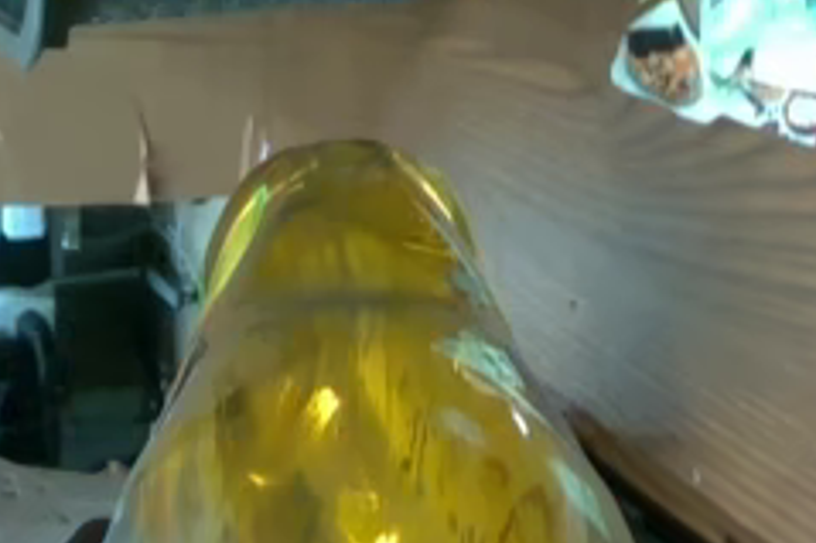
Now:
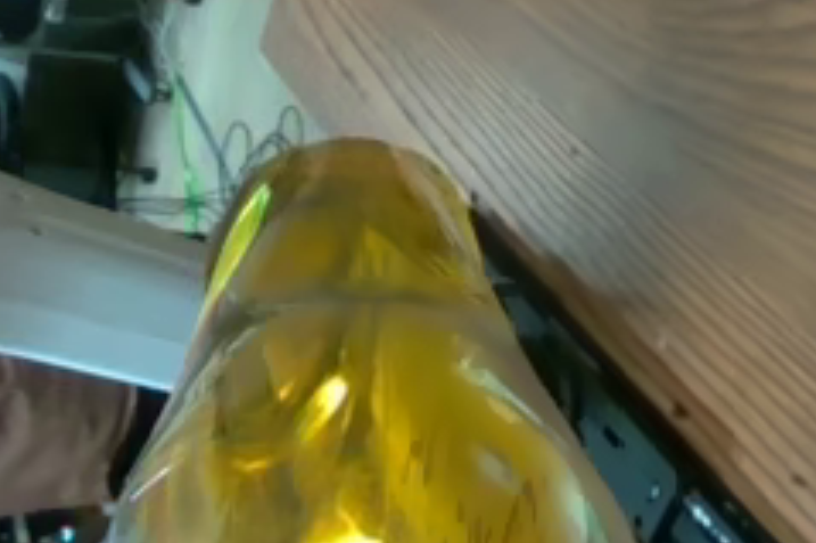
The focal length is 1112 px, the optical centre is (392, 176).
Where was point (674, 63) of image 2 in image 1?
[641, 205]
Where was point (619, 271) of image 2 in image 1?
[641, 413]
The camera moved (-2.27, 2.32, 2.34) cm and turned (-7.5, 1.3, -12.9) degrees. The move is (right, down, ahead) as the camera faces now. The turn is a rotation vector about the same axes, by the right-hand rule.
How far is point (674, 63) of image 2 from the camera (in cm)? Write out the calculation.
In image 1: (641, 205)
Lens distortion: small
Without the rotation = (641, 205) rotated by (7.5, -1.3, 12.9) degrees = (619, 113)
Shift in x = 619 - 674 = -55 px
Pixels from centre = 619 - 392 = 227 px
Depth = (focal length × move right - pixels from centre × move ahead) / shift = (1112 × (-2.27) - 227 × 2.34) / (-55) = (-2524.24 - 531.18) / (-55) = -3055.42 / (-55) = 55.6 cm
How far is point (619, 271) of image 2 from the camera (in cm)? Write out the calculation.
In image 1: (641, 413)
Lens distortion: small
Without the rotation = (641, 413) rotated by (7.5, -1.3, 12.9) degrees = (568, 310)
Shift in x = 568 - 619 = -51 px
Pixels from centre = 568 - 392 = 176 px
Depth = (focal length × move right - pixels from centre × move ahead) / shift = (1112 × (-2.27) - 176 × 2.34) / (-51) = (-2524.24 - 411.84) / (-51) = -2936.08 / (-51) = 57.6 cm
